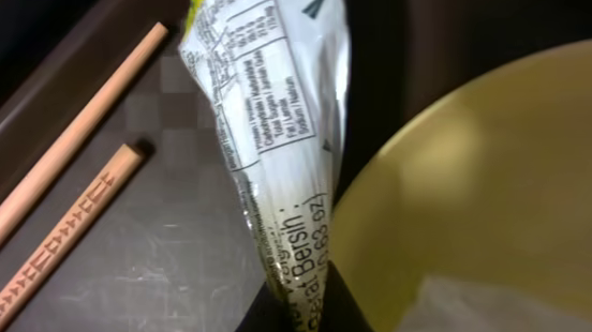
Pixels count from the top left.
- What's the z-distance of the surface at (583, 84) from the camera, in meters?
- 0.103 m
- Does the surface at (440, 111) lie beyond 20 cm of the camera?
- no
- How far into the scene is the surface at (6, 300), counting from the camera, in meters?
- 0.117 m
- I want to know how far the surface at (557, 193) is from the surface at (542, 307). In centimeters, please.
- 3.9 cm
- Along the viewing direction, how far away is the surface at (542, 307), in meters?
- 0.114 m
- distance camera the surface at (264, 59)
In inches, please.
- 3.2 in
